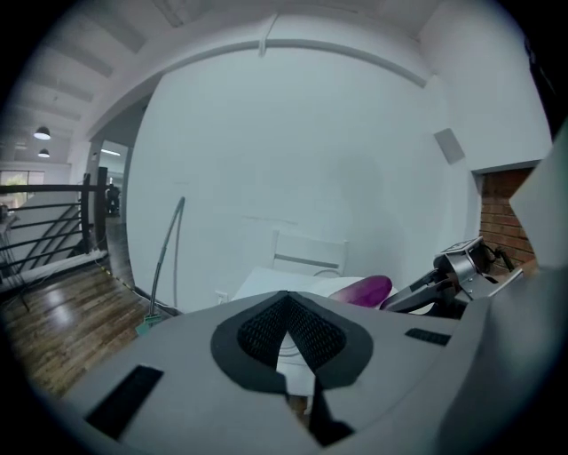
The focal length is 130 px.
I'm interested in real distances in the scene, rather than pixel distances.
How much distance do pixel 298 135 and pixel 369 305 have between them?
0.705 metres

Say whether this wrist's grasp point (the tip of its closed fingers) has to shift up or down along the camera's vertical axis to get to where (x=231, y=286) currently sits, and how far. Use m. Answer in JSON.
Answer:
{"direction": "down", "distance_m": 0.290}

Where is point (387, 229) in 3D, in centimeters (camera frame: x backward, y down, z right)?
(-60.3, 1.7, 52.7)

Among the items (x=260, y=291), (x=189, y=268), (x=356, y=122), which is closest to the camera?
(x=260, y=291)

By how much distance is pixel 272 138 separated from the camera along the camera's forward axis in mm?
592

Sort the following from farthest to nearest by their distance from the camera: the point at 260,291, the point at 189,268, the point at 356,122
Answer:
the point at 189,268 → the point at 356,122 → the point at 260,291

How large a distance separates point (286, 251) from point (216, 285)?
0.482 m

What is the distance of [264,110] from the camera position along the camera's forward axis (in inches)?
22.59

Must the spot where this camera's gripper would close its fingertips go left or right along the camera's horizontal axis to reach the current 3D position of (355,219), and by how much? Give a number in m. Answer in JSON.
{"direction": "right", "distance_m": 0.329}

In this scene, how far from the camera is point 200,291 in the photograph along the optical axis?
2.353ft

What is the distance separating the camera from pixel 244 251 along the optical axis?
667 mm

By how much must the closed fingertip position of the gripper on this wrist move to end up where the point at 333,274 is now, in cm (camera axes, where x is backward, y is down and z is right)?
(-50.1, 17.8, 22.0)

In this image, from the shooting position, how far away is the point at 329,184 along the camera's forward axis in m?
0.601

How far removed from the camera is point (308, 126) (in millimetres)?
573

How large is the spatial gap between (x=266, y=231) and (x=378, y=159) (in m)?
0.682

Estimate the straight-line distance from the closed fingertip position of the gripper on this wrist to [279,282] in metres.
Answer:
0.417

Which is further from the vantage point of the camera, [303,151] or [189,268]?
[189,268]

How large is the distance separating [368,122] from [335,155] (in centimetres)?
30.5

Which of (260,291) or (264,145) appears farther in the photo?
(264,145)

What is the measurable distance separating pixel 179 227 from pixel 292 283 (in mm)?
723

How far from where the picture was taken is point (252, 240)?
65.7cm

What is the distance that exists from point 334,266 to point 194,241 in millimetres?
769

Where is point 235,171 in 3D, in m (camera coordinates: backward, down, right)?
(-0.624, -0.280, -0.255)

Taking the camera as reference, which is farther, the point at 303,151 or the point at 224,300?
the point at 224,300

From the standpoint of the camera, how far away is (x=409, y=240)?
0.599m

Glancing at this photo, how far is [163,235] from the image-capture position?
69.6 centimetres

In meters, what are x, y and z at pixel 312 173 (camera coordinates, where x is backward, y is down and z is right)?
(-0.601, -0.249, 0.125)
